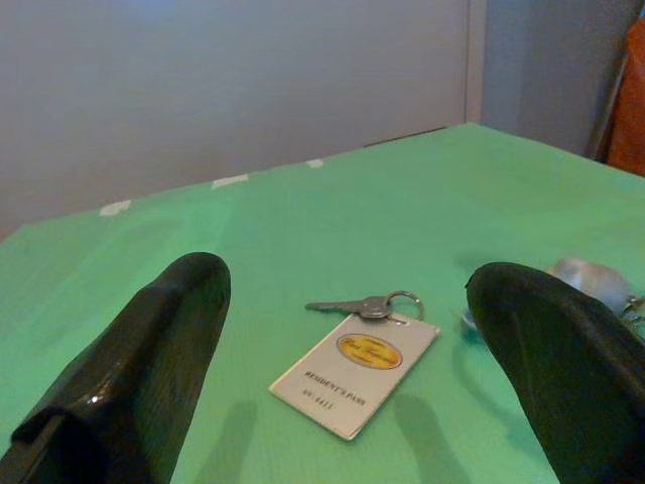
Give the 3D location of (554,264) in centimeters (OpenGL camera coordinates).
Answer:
(14.2, -1.5, -24.8)

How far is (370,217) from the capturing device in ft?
1.204

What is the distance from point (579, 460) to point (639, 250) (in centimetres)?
25.9

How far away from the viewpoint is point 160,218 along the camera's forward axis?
44.5 cm

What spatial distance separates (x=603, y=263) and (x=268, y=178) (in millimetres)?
365

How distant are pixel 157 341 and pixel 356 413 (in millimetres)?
142

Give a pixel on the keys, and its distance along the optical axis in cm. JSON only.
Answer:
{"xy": [365, 306], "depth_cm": 24.7}

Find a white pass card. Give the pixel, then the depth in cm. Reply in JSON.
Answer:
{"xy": [355, 376], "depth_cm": 20.3}

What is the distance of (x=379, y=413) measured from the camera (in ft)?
0.609

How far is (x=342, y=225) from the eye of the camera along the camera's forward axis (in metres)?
0.361

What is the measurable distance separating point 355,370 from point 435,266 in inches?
4.24

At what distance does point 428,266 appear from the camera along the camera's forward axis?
0.282m

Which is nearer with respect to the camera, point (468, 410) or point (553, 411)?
point (553, 411)

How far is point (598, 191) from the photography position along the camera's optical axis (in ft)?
1.137

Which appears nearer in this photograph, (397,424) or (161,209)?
(397,424)

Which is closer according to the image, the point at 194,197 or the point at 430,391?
the point at 430,391

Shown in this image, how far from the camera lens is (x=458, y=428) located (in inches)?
6.87

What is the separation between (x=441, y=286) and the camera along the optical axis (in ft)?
0.852

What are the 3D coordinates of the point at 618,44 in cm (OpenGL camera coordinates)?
(60.5, 40.3, -82.7)
